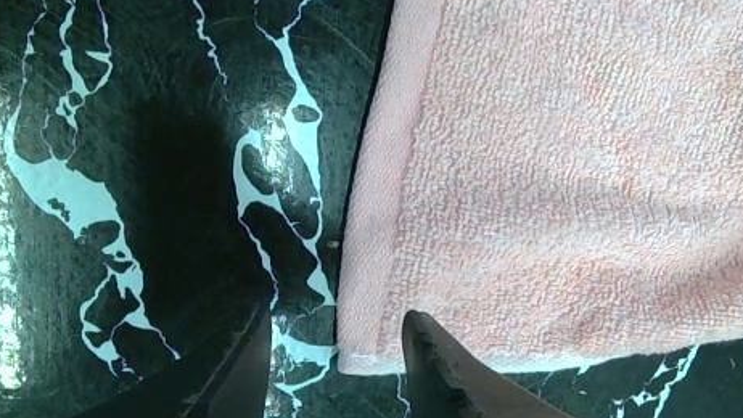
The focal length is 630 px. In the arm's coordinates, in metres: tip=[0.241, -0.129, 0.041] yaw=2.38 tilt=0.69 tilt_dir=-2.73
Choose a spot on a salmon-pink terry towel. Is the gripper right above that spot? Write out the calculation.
Salmon-pink terry towel: pixel (608, 161)
Where the gripper would land: (301, 289)
Error right in the picture: about 0.101 m
Error up in the picture: about 0.035 m
Picture right, in the arm's axes = (cos(yaw), sin(yaw)) = (cos(2.38), sin(2.38)) = (-0.724, 0.690)
Picture up, in the arm's axes = (-sin(yaw), cos(yaw)) = (-0.690, -0.724)
Move = error right * picture right + error up * picture up = 0.101 * (-0.724, 0.690) + 0.035 * (-0.690, -0.724) = (-0.097, 0.044) m
Goal = tip + move = (0.241, -0.129) + (-0.097, 0.044) = (0.144, -0.085) m
Length of the move = sqrt((-0.097)^2 + 0.044^2) = 0.107 m
Lined up (within 0.02 m)? 0.107 >= 0.02, so no
